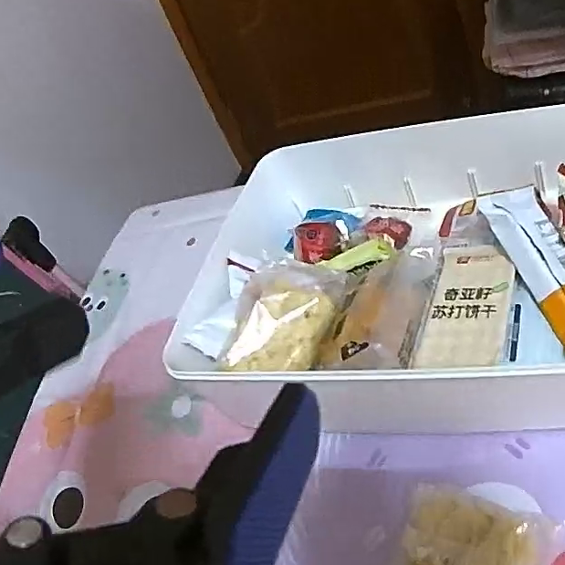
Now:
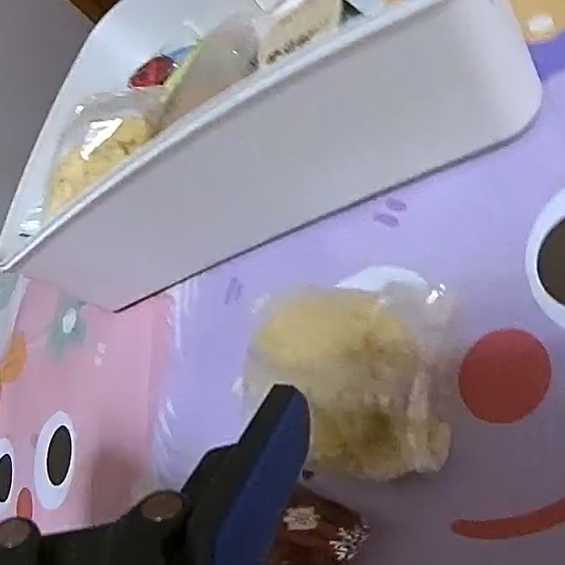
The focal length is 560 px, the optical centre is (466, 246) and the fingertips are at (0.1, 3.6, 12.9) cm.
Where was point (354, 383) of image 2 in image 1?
[482, 562]
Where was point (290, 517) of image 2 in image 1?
out of view
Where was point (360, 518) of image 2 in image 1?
out of view
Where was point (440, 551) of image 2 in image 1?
out of view
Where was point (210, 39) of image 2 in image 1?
[382, 237]
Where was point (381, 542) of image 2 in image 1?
out of view
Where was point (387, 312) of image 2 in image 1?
[526, 533]
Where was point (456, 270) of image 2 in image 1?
[557, 502]
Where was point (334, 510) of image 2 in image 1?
out of view
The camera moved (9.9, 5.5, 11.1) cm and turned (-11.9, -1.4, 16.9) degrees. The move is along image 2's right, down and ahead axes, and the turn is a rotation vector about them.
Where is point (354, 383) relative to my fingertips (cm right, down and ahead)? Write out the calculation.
Same point in image 1: (482, 562)
Lens distortion: too large to triangulate
Depth ~ 17.3 cm
Right of the camera ~ -3.6 cm
Down from the camera ~ 4.4 cm
Offset = (right, down, depth) - fingertips = (-3.6, 4.4, 17.3) - (0.1, 3.6, 12.9) = (-3.7, 0.8, 4.4) cm
Between the fingers? no
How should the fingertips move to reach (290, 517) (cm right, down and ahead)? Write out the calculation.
Same point in image 1: out of view, so can't triangulate
Depth ~ 17.6 cm
Right of the camera ~ -6.3 cm
Down from the camera ~ 9.7 cm
Offset = (right, down, depth) - fingertips = (-6.3, 9.7, 17.6) - (0.1, 3.6, 12.9) = (-6.4, 6.1, 4.7) cm
Between the fingers? no
